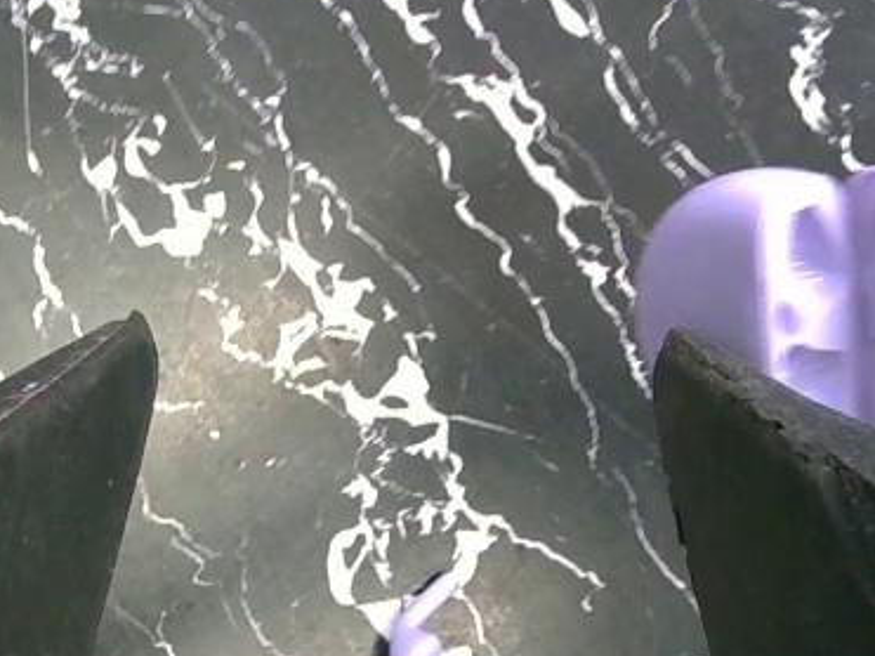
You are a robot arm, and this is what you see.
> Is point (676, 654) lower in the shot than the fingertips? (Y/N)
Y
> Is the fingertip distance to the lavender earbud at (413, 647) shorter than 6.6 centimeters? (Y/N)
N
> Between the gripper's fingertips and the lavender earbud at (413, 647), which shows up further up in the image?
The gripper's fingertips
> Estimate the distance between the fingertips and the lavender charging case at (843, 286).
About 6.8 centimeters
